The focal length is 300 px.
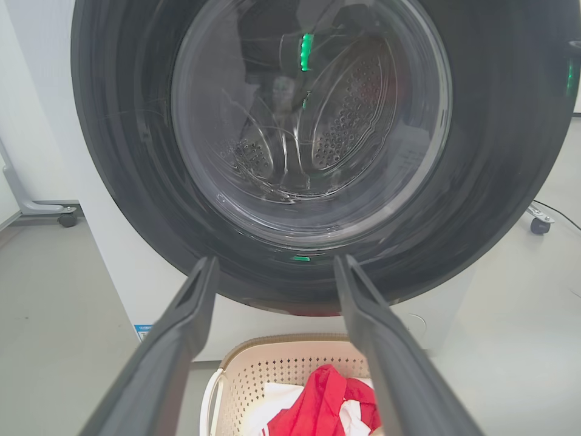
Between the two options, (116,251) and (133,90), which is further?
(116,251)

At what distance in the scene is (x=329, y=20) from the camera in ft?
1.007

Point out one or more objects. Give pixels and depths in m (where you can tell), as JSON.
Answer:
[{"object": "door", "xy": [138, 150], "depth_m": 0.318}, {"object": "castor", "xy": [537, 224]}]

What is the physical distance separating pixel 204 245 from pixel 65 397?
0.349 meters

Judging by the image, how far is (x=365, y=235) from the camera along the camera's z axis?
1.261ft

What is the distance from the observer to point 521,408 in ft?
1.916

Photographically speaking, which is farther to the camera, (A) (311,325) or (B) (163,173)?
(A) (311,325)

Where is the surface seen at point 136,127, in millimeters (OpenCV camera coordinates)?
(-163, -96, 307)

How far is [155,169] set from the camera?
333 mm

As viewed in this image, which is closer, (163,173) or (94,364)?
(163,173)

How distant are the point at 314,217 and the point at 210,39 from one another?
9.35 inches

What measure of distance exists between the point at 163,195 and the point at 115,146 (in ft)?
0.239

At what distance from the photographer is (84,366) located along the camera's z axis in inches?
18.40

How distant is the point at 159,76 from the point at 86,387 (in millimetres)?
485

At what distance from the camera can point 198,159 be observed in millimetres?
363

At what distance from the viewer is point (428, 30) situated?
29.9 centimetres

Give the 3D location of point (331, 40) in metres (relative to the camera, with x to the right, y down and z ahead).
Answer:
(0.043, -0.185, 0.318)

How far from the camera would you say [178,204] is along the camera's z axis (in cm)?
35.7
